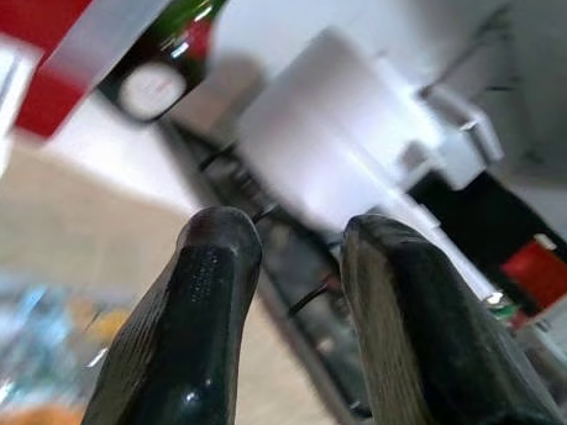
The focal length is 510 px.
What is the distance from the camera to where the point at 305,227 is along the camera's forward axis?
1.782 feet

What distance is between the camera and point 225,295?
2.62 inches

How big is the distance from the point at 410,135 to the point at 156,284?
45.2 cm

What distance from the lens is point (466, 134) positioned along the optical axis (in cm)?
91.3

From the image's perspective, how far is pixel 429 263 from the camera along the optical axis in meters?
0.074

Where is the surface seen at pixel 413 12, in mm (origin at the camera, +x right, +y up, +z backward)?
(211, 325, -811)

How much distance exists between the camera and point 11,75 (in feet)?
0.800

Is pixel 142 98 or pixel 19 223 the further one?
pixel 142 98

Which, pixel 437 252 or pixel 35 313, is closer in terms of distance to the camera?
pixel 437 252

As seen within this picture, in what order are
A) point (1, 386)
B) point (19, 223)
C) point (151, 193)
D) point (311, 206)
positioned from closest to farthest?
point (1, 386) < point (19, 223) < point (151, 193) < point (311, 206)

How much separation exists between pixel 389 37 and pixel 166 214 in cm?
58.5

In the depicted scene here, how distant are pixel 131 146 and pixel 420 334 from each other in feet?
1.318

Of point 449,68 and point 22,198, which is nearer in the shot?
point 22,198

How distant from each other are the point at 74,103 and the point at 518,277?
890 mm

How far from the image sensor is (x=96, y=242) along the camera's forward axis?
0.283m

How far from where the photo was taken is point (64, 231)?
0.266 metres

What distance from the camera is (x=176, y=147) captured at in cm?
50.1

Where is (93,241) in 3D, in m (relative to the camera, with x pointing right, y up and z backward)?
(-0.109, -0.017, -0.280)

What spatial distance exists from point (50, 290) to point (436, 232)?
1.464 feet

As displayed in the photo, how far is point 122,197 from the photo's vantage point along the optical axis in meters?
0.349

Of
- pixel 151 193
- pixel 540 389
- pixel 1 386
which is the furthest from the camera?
pixel 151 193

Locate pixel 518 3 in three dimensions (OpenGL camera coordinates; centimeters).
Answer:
(42.0, 37.6, -90.1)

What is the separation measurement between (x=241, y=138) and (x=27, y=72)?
0.293m
